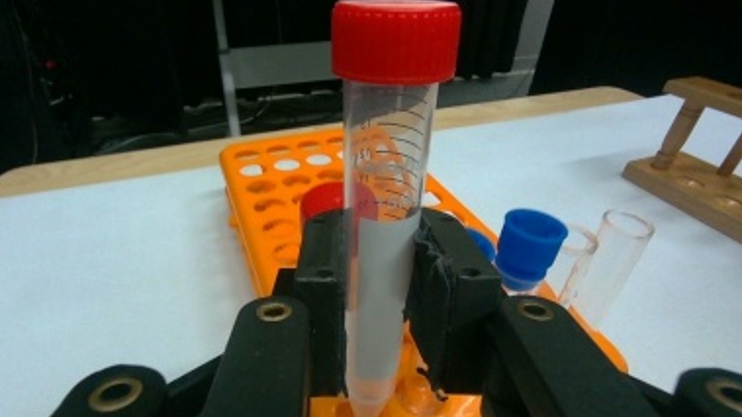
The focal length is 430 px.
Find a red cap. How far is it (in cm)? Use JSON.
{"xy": [394, 38], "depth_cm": 6.5}
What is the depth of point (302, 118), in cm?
201.4
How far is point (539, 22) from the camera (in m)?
2.465
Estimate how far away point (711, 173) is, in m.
0.351
